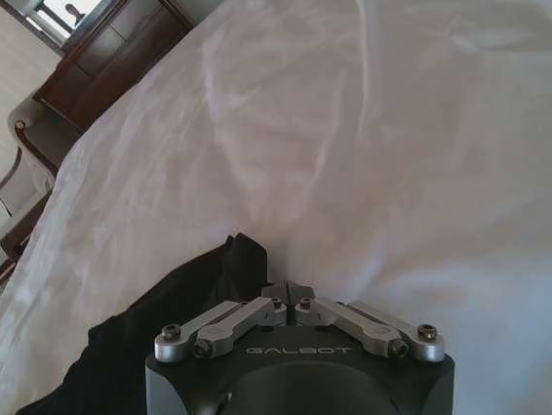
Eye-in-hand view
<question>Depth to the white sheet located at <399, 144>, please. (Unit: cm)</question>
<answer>28.7 centimeters</answer>
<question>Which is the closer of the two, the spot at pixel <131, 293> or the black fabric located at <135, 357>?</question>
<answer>the black fabric located at <135, 357></answer>
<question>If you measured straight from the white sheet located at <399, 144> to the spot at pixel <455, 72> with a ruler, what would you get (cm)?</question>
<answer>7.3 centimeters</answer>
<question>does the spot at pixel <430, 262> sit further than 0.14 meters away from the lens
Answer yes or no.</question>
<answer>yes</answer>
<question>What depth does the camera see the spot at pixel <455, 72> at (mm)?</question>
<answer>294 millimeters</answer>
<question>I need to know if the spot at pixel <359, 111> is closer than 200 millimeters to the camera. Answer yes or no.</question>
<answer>no</answer>
